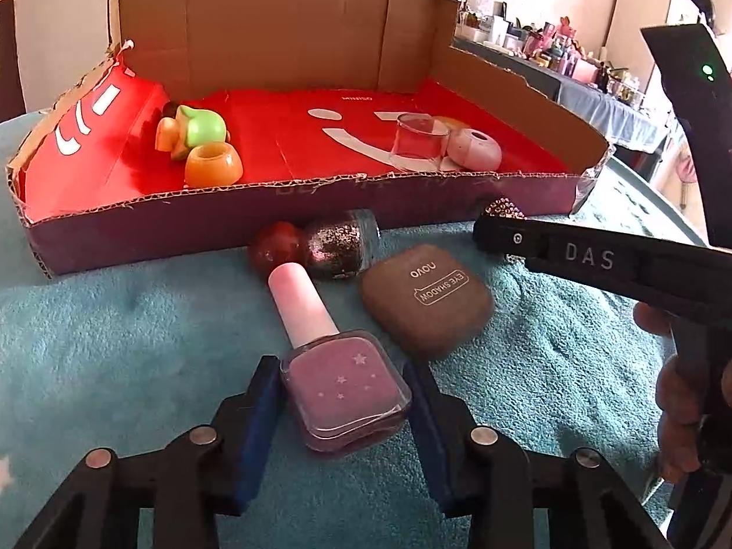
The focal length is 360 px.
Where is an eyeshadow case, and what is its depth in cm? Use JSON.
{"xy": [430, 303], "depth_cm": 13.5}
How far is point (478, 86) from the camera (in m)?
0.312
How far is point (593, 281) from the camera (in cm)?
9.3
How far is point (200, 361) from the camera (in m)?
0.124
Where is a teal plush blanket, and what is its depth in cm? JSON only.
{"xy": [37, 346], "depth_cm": 11.1}
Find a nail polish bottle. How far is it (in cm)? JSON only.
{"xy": [349, 393], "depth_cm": 10.0}
